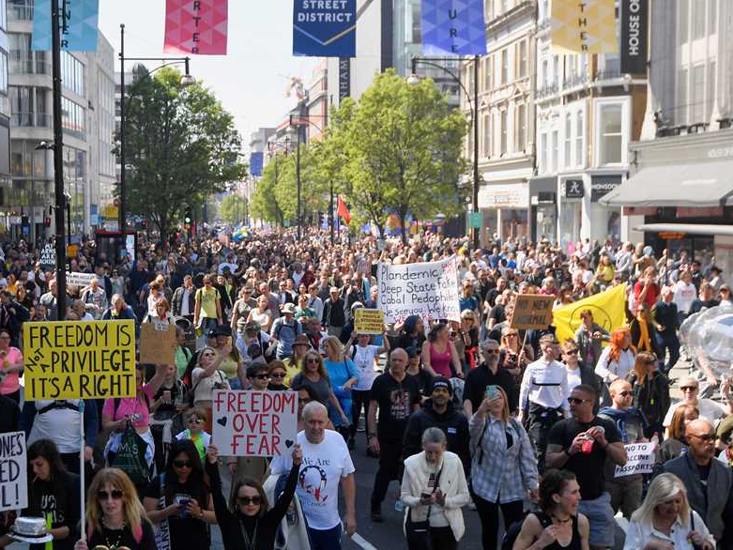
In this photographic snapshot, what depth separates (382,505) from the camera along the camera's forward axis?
1213cm

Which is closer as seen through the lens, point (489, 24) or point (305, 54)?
point (305, 54)

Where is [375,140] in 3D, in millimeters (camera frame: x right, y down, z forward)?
(418, -6168, 52932)

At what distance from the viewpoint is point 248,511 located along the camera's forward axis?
23.2ft

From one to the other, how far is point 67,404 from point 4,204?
49606mm

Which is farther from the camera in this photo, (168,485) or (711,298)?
(711,298)

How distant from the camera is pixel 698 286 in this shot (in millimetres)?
26460

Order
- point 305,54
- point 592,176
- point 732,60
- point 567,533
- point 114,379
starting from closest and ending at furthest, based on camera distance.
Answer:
1. point 567,533
2. point 114,379
3. point 305,54
4. point 732,60
5. point 592,176

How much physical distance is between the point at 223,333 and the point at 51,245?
23566 mm

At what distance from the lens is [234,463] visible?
347 inches

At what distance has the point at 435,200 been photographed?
54269 mm

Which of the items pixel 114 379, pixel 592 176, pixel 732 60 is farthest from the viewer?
pixel 592 176

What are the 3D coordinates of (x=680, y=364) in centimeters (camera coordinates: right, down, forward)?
(587, 168, 2214)

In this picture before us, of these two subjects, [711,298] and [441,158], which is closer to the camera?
[711,298]

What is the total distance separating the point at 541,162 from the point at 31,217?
120 feet

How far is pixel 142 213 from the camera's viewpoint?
60968mm

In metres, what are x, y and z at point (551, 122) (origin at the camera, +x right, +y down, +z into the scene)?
(8.63, -7.15, 54.77)

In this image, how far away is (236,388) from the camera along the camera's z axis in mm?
12083

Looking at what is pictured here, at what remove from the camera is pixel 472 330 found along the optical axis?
54.8 ft

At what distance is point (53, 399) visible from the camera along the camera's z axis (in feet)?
28.1

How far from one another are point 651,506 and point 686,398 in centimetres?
279

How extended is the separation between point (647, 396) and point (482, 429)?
2525 mm

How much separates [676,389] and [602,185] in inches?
1248
